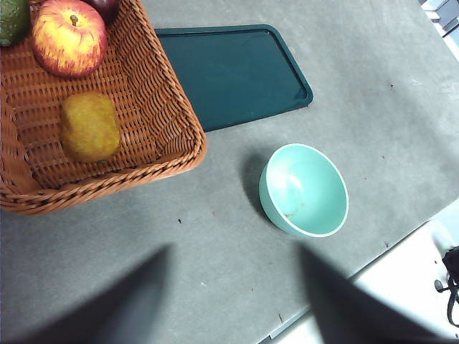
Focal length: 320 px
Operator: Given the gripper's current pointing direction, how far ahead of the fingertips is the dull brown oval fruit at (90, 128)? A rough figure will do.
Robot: Approx. 19 centimetres.
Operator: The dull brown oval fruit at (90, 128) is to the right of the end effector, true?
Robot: No.
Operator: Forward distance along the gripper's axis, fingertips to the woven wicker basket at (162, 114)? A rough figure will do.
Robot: Approx. 26 centimetres.
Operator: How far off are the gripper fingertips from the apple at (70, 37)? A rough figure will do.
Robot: Approx. 29 centimetres.
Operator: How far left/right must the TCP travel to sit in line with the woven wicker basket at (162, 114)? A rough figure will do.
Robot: Left: 8 centimetres.
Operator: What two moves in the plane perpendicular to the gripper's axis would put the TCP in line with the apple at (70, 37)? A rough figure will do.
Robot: Left: 16 centimetres, then up: 8 centimetres.
